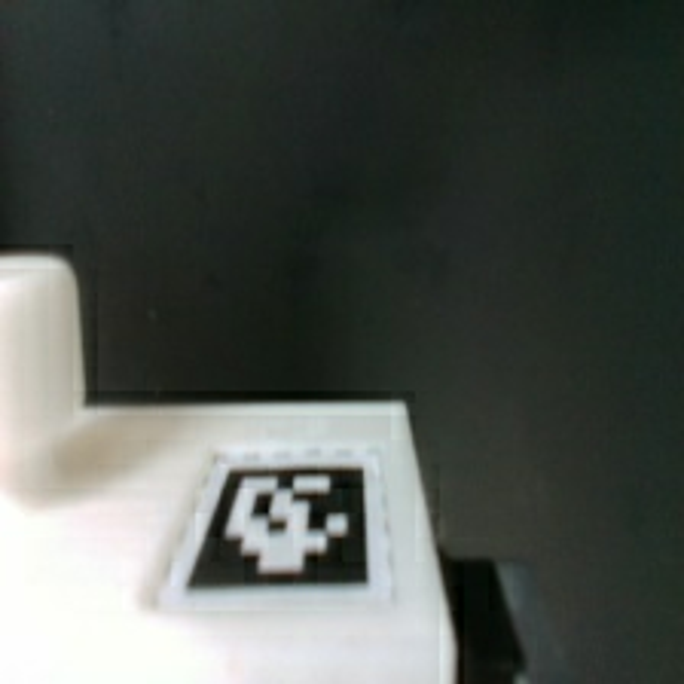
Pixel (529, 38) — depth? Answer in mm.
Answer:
about 116 millimetres
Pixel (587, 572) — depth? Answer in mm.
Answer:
about 143 millimetres
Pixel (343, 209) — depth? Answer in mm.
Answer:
about 124 millimetres
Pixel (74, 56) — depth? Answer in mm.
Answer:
about 117 millimetres
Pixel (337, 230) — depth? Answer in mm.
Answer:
about 125 millimetres
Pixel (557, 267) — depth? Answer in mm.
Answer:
about 126 millimetres
